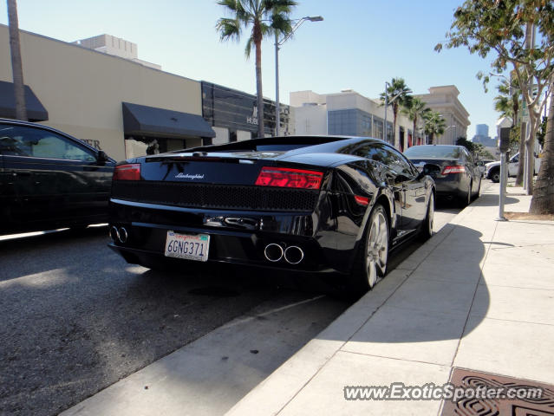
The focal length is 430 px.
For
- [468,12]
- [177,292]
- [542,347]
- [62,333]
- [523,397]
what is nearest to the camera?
[523,397]

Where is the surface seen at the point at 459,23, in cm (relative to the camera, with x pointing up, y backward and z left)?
(531, -1243, -525)

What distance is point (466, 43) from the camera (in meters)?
13.4

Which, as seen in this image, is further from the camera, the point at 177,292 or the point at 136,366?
the point at 177,292

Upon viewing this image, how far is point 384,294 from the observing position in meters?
3.31

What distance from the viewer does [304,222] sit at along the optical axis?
271 centimetres

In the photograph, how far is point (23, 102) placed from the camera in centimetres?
1183

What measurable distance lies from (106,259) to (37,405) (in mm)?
2949

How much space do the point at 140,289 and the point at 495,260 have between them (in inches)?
139

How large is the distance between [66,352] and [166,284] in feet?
4.43

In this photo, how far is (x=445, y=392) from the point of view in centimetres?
192

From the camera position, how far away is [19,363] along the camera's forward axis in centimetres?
243

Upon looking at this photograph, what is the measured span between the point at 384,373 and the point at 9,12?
13824 mm

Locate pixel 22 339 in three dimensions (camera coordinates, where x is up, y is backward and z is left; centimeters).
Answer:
(-84, -275, 162)

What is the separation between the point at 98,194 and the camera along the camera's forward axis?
5.91 m

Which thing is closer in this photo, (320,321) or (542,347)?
(542,347)

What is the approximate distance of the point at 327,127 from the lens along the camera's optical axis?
55750mm

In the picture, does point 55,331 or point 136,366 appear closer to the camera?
point 136,366

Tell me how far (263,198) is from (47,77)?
49.6ft

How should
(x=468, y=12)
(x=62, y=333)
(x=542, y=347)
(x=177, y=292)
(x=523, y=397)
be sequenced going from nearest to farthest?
(x=523, y=397), (x=542, y=347), (x=62, y=333), (x=177, y=292), (x=468, y=12)

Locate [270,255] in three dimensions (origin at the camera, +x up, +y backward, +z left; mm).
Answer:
(-307, -2797, 45)

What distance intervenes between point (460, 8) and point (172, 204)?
11.9 m

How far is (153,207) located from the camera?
320 centimetres
